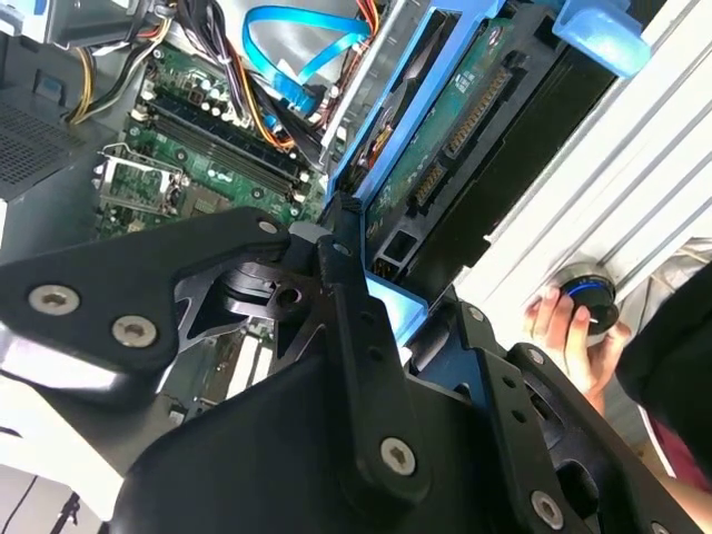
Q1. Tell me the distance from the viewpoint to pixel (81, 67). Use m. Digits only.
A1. 0.366

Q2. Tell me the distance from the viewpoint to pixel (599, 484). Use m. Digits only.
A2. 0.089

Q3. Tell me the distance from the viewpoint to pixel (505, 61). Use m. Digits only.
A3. 0.103

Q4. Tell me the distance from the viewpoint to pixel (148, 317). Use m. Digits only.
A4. 0.070

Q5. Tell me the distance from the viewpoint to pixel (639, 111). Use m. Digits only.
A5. 0.389

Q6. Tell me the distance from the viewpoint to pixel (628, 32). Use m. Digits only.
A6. 0.090

